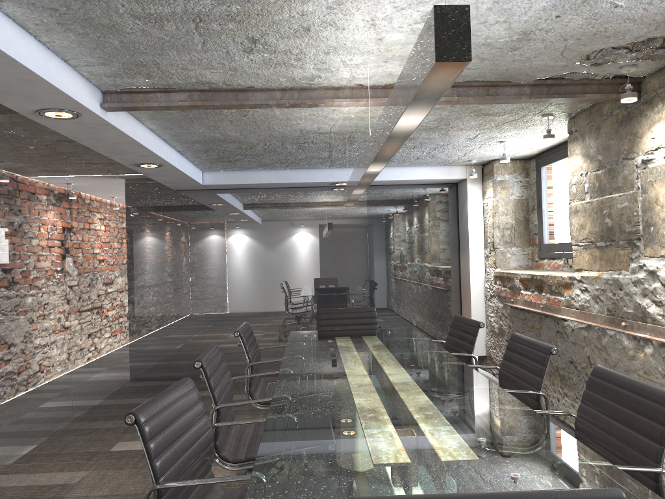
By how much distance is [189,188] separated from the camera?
6.02 m

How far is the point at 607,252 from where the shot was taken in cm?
346

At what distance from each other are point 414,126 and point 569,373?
118 inches

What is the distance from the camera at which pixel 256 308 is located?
6.21 metres

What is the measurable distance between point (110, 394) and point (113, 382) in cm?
15

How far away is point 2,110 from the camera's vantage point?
3.00m

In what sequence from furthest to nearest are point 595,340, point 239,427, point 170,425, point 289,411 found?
point 595,340 > point 239,427 > point 289,411 > point 170,425

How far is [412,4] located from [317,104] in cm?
106

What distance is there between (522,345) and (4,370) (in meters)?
3.14

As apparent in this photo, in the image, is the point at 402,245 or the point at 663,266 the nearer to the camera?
the point at 663,266

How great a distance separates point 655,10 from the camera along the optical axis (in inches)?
86.1

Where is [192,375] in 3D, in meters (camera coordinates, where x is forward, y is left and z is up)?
(6.18, 1.50, -1.35)

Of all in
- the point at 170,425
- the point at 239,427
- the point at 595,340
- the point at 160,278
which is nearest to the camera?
the point at 170,425

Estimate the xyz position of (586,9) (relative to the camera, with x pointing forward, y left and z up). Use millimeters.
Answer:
(2162, -954, 901)

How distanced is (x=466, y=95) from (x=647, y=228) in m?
1.19

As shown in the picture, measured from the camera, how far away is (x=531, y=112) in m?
3.75

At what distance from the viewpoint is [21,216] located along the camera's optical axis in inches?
155

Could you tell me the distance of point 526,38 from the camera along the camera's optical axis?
2.44 meters

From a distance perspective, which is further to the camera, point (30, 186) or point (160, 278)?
point (160, 278)

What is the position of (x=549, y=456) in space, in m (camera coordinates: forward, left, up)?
(1.51, -0.57, -0.54)

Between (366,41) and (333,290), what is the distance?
4.04 m

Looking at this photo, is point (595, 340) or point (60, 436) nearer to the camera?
point (595, 340)

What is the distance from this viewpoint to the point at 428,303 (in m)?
6.26
